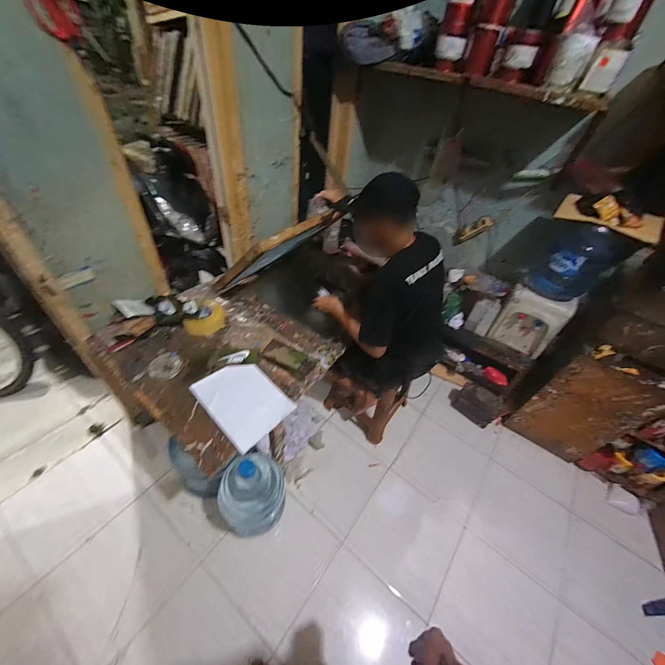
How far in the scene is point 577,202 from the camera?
1.317m

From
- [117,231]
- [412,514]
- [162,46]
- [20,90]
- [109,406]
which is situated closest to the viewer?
[20,90]

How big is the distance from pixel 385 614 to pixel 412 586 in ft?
0.491

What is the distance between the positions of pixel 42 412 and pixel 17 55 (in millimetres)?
1660

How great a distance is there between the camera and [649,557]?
55.11 inches

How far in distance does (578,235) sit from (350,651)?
1.953 metres

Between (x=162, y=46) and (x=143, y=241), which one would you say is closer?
(x=143, y=241)

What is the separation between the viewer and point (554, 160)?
58.93 inches

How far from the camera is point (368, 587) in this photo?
46.75 inches

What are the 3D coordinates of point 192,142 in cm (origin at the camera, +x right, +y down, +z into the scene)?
(-101.9, -137.8, 215.1)

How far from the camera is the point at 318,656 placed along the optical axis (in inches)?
41.62

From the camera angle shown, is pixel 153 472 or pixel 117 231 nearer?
pixel 117 231

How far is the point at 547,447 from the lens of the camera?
1607 millimetres

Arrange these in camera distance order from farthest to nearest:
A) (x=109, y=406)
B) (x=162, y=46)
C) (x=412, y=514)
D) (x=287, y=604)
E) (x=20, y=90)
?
(x=162, y=46)
(x=109, y=406)
(x=412, y=514)
(x=287, y=604)
(x=20, y=90)

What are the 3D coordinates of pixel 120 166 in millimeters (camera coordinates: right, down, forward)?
(-665, -520, 929)

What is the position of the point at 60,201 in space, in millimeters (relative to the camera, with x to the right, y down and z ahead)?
(-784, -379, 854)

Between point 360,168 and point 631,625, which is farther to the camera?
point 360,168

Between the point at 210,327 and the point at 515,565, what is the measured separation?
1.624 metres

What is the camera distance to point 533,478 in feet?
5.338

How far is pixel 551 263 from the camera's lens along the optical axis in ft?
4.649

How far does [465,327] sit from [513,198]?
77.1 centimetres

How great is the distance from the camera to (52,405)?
1633 millimetres

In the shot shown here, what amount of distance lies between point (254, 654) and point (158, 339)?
3.834 ft
